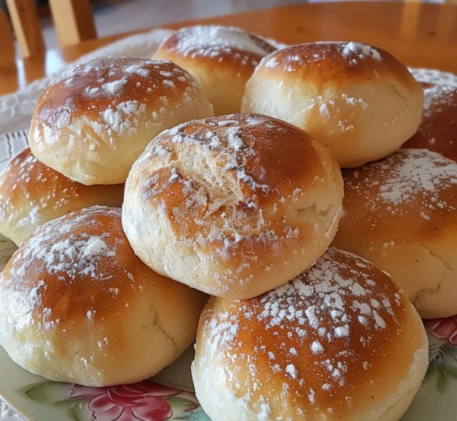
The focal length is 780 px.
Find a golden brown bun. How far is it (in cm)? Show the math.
Pixel: (312, 349)
Edge pixels: (192, 367), (424, 330)
Span in pixels = √((424 - 192)² + (367 - 330)²) = 235 px
Actual span ≈ 8.4 cm
Depth = focal length · actual span / span in pixels = 780 · 8.4 / 235 = 27.9 cm
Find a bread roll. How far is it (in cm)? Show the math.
Pixel: (232, 203)
Edge pixels: (122, 214), (342, 194)
Span in pixels = √((342 - 122)² + (214 - 194)²) = 221 px
Actual span ≈ 8.1 cm
Depth = focal length · actual span / span in pixels = 780 · 8.1 / 221 = 28.6 cm
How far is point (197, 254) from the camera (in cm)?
27.9
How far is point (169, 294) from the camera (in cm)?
30.9
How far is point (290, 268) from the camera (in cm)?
28.2
